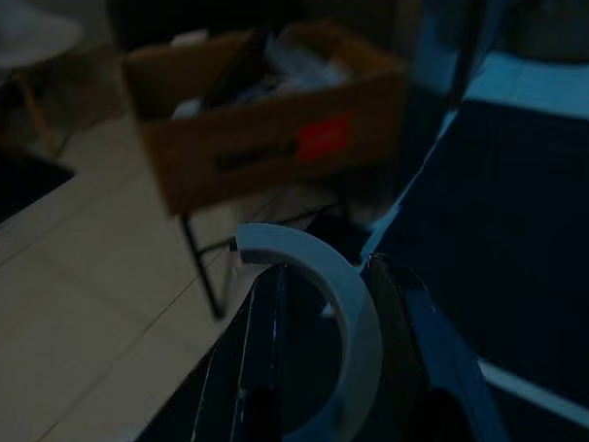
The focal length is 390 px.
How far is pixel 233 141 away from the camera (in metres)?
0.59

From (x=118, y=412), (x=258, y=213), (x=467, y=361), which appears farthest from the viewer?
(x=258, y=213)

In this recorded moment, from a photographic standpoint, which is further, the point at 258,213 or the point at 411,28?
the point at 258,213

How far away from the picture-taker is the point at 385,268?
3.48 inches

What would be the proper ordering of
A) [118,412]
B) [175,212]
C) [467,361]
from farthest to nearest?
[118,412], [175,212], [467,361]

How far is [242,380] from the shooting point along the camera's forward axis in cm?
6.6

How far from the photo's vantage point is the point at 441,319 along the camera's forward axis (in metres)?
0.08

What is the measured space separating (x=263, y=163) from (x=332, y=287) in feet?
1.82

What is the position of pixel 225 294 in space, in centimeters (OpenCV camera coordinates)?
(-17.4, 18.6, 100.6)

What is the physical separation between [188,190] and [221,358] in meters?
0.57

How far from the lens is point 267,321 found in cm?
7.7

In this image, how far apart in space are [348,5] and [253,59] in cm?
33.0

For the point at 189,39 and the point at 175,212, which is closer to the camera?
the point at 175,212

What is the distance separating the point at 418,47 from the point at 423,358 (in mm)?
939

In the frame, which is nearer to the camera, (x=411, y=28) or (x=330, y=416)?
(x=330, y=416)

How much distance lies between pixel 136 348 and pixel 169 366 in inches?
3.95

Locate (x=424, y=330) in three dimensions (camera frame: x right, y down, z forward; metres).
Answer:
(0.023, 0.020, 0.070)

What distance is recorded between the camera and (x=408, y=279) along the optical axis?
0.277 ft

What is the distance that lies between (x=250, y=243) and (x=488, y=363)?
88.0cm

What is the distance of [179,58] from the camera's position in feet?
2.58

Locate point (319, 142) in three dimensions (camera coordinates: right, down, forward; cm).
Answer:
(4.1, -12.9, 65.2)

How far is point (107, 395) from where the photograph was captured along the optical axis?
0.85m

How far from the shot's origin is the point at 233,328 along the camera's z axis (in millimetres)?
80
